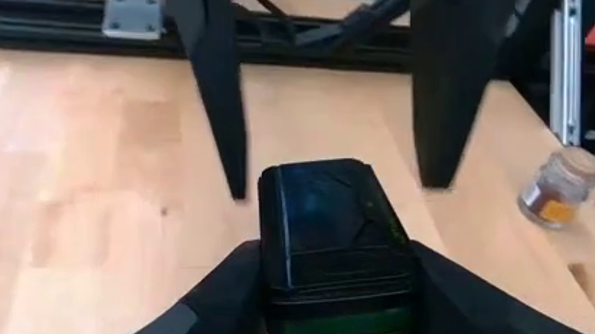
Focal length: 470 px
For a straight-on approach to the black boxy pepper tin located at (329, 235), what lateral and vertical repositioning does the gripper need first?
Answer: Left: 0.1 cm and up: 1.2 cm
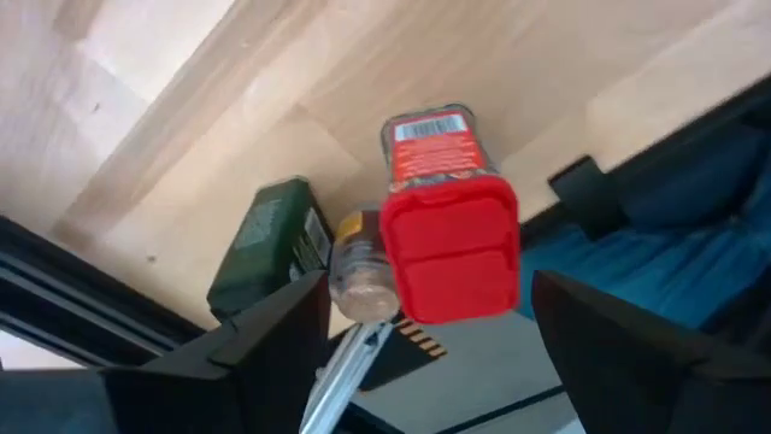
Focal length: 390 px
For a straight-on approach to the red box located at (449, 235), what lateral and vertical repositioning does the gripper need first?
Answer: Right: 1.1 cm and up: 0.4 cm
